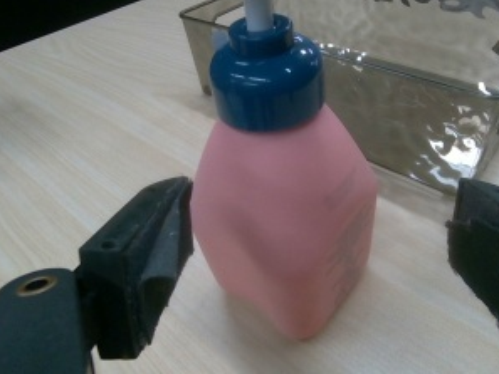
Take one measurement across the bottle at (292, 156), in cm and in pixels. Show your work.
Real size ≈ 6.6 cm
Edges: (206, 144), (370, 168)
Apparent size = √((370 - 206)² + (168 - 144)²) = 166 px
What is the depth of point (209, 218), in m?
0.143
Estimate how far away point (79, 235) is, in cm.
23.9
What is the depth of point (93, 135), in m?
0.322
